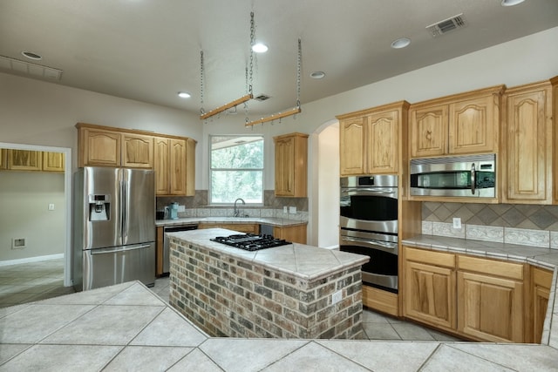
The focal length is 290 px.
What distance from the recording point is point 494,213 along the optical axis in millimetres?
2947

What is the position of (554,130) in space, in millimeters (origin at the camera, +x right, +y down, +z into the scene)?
(2269, -460, 2367)

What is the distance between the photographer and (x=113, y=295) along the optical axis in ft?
4.30

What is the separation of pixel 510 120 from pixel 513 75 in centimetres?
55

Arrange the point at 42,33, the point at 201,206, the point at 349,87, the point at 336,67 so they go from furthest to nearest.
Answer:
the point at 201,206
the point at 349,87
the point at 336,67
the point at 42,33

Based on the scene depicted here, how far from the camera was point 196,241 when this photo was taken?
2639mm

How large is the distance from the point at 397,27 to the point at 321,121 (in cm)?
214

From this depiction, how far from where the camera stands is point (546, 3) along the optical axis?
2.26 meters

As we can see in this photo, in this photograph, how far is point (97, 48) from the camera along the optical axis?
9.83 ft

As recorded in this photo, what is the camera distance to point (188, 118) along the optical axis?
546cm

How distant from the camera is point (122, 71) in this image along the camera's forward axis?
3.57 m

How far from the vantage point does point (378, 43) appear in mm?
2863

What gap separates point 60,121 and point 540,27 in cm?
568

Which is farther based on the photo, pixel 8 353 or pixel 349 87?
pixel 349 87

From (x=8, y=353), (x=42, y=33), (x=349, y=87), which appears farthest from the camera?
(x=349, y=87)

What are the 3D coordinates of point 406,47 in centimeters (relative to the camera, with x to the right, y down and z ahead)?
(131, -142, 295)

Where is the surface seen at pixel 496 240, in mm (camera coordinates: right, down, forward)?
(2213, 559, 2920)

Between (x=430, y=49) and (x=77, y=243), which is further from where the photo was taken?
(x=77, y=243)

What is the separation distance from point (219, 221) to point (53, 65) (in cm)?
296

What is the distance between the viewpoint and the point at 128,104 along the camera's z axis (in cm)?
470

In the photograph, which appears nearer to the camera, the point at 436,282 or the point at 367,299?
the point at 436,282

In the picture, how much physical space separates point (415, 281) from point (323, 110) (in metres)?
2.85

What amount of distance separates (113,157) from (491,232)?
4902mm
